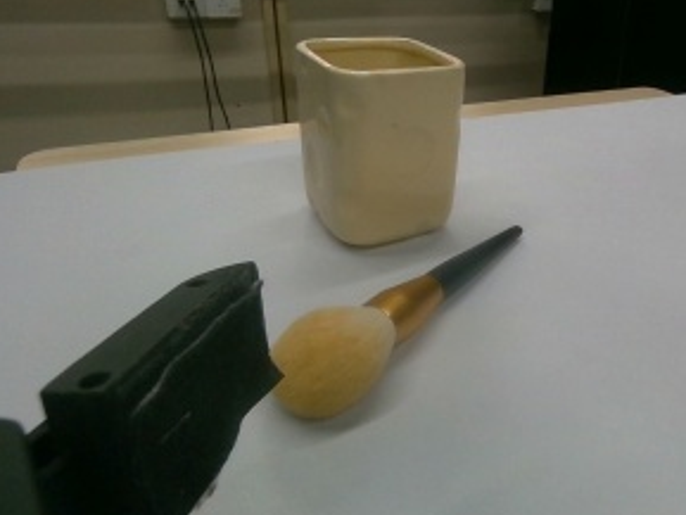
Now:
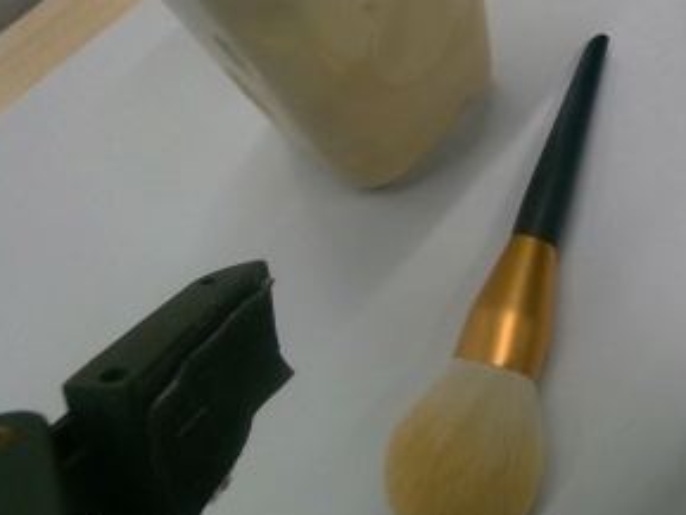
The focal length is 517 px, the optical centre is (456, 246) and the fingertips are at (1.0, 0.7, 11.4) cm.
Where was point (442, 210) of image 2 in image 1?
[386, 269]
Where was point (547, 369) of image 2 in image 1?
[409, 355]
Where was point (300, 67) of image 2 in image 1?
[350, 132]
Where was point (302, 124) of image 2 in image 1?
[332, 177]
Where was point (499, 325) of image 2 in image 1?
[392, 297]
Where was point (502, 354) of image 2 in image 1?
[385, 307]
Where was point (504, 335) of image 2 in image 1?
[392, 301]
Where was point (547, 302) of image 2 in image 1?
[426, 306]
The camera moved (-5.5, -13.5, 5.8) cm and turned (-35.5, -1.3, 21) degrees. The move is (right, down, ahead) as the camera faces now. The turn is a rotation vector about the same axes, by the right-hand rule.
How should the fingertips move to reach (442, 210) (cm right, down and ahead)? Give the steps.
Same point in image 1: (386, 269)
Lens distortion: small
With the camera's turn undone = (386, 269) rotated by (35.5, 1.3, -21) degrees = (336, -51)
Shift in y = -51 - 210 = -261 px
Pixels from centre = -51 - 246 = -297 px
Depth = (focal length · move down - pixels from centre · move ahead) / shift = (517 · (-13.5) - (-297) · 5.8) / (-261) = (-6979.5 - (-1722.6)) / (-261) = -5256.9 / (-261) = 20.1 cm
Right of the camera = (x - centre x) · depth / focal length = (442 - 456) · 20.1 / 517 = -0.5 cm
Down from the camera = (y - centre y) · depth / focal length = (210 - 246) · 20.1 / 517 = -1.4 cm
From the fingertips = (right, down, depth) - fingertips = (-0.5, -1.4, 20.1) - (1.0, 0.7, 11.4) = (-1.5, -2.1, 8.7) cm
Between the fingers? no
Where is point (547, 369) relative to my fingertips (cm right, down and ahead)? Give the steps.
Same point in image 1: (409, 355)
Lens distortion: small
With the camera's turn undone = (409, 355) rotated by (35.5, 1.3, -21) degrees = (401, 37)
Shift in y = 37 - 369 = -332 px
Pixels from centre = 37 - 246 = -209 px
Depth = (focal length · move down - pixels from centre · move ahead) / shift = (517 · (-13.5) - (-209) · 5.8) / (-332) = (-6979.5 - (-1212.2)) / (-332) = -5767.3 / (-332) = 17.4 cm
Right of the camera = (x - centre x) · depth / focal length = (547 - 456) · 17.4 / 517 = 3.1 cm
Down from the camera = (y - centre y) · depth / focal length = (369 - 246) · 17.4 / 517 = 4.1 cm
From the fingertips = (right, down, depth) - fingertips = (3.1, 4.1, 17.4) - (1.0, 0.7, 11.4) = (2.1, 3.4, 6.0) cm
Between the fingers? no
